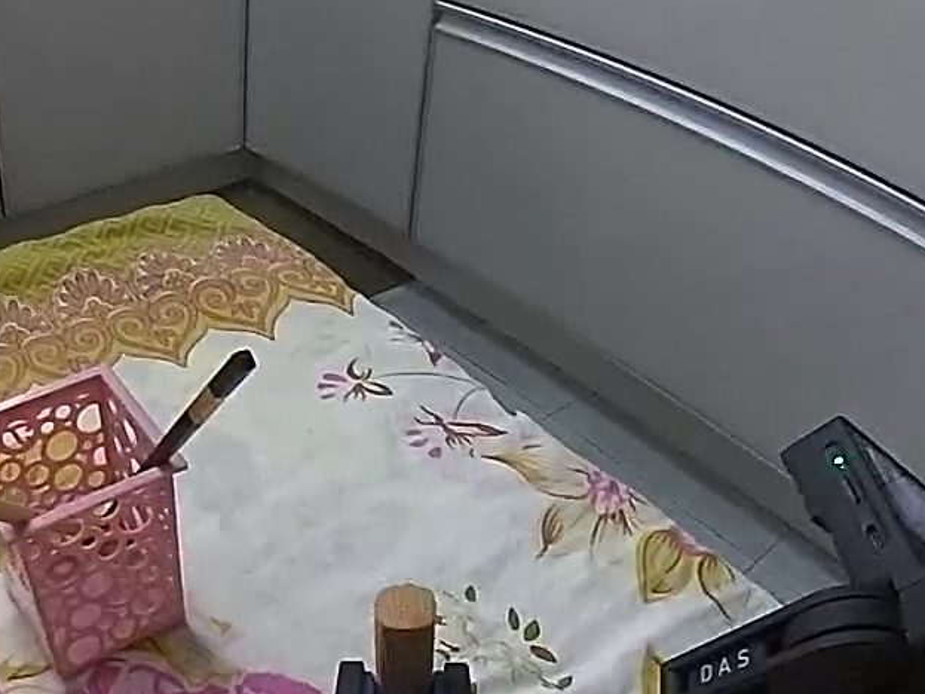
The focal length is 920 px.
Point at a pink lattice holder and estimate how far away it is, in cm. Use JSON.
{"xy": [100, 538], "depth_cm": 34.6}
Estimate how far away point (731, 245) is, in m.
0.823
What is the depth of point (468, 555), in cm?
46.1
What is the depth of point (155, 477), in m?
0.344
